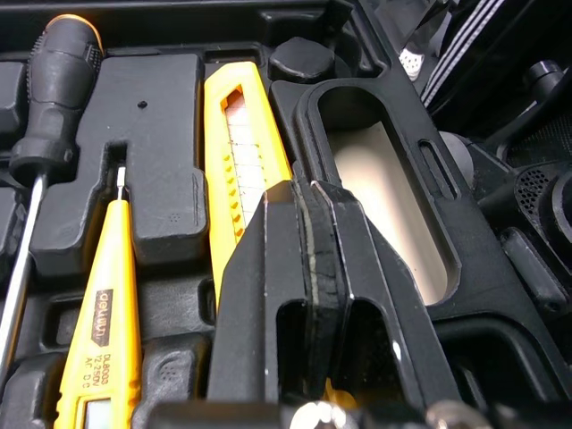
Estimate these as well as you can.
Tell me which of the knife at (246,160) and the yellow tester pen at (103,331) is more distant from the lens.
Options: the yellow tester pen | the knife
the knife
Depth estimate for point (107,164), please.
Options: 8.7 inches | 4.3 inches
4.3 inches
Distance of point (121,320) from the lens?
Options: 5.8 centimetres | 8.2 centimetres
8.2 centimetres
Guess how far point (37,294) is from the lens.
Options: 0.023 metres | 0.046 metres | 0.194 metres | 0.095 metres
0.095 metres
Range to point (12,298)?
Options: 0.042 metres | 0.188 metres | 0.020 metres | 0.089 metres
0.089 metres
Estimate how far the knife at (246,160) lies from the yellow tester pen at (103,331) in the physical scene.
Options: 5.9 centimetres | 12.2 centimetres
5.9 centimetres
